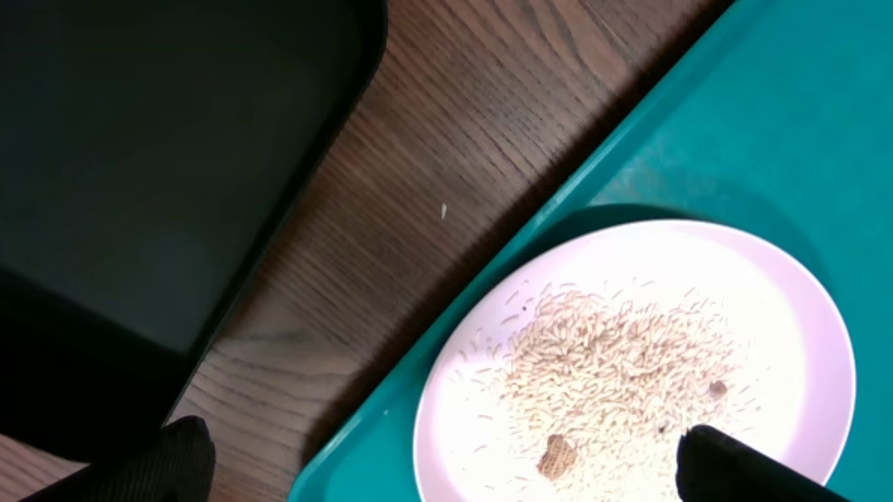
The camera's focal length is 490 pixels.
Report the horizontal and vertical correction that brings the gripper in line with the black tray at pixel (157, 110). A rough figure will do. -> Left by 10 cm, then up by 5 cm
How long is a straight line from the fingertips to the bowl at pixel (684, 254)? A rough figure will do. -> 14 cm
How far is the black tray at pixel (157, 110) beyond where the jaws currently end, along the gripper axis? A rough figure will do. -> 11 cm
